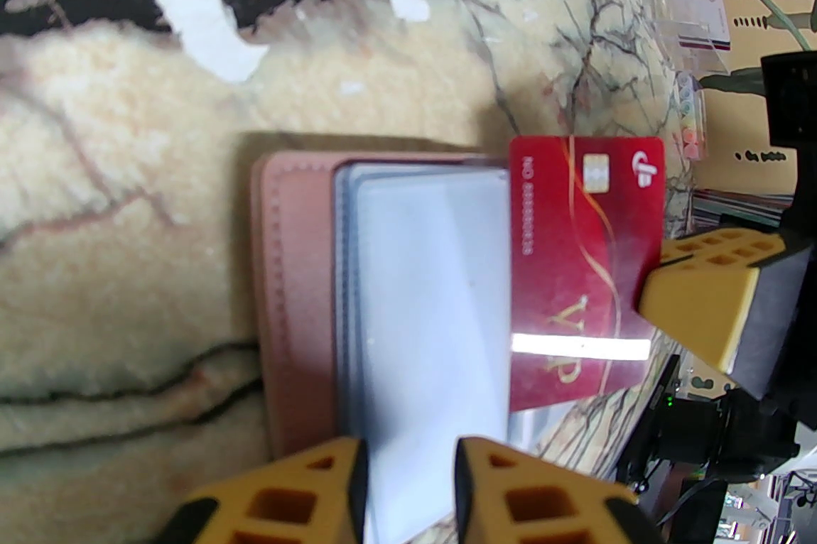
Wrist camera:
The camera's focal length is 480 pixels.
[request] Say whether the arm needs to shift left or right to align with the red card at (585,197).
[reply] right
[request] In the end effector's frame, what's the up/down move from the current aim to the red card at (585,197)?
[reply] up 0.028 meters
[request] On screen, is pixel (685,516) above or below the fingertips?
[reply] below
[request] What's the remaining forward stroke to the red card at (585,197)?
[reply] 0.056 meters
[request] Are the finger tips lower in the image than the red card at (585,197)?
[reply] yes
